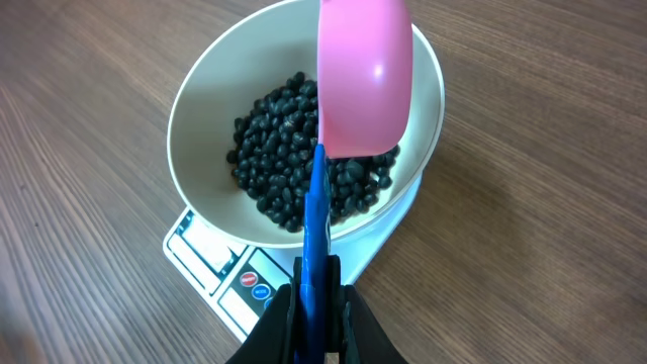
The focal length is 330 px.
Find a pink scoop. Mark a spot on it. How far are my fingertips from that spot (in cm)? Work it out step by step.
Where the fingertips would meet: at (319, 301), depth: about 9.5 cm
Pink scoop: at (365, 51), depth: about 11.5 cm
Ahead = object depth - fingertip depth = 11.5 - 9.5 = 2.0 cm
Right of the fingertips: about 1.6 cm
Down from the fingertips: about -8.1 cm
Straight-line distance = sqrt(ahead^2 + right^2 + down^2) = sqrt(2.0^2 + 1.6^2 + (-8.1)^2) = 8.5 cm
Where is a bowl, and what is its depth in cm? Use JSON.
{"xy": [266, 49], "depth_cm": 24.1}
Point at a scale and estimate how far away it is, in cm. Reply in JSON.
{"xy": [237, 273], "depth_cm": 25.4}
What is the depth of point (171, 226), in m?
0.307
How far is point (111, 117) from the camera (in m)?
0.380
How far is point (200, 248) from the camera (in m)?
0.271
